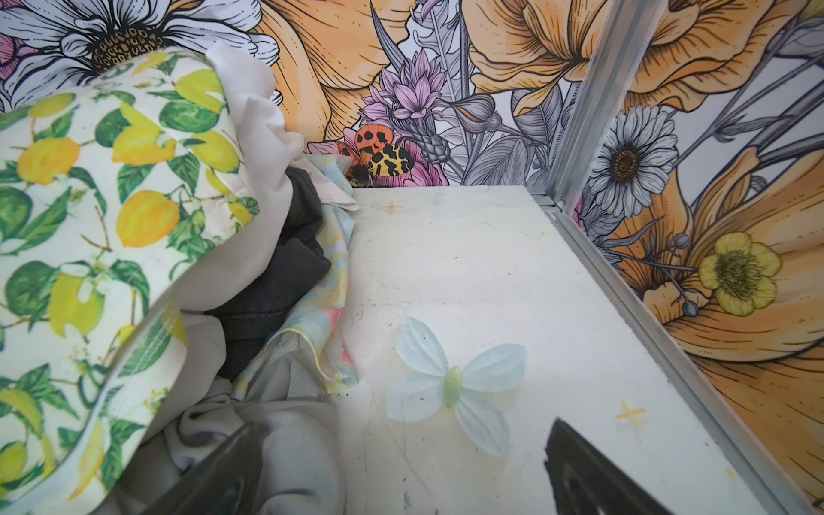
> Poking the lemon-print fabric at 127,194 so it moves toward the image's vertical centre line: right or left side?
left
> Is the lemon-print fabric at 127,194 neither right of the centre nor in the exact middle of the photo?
yes
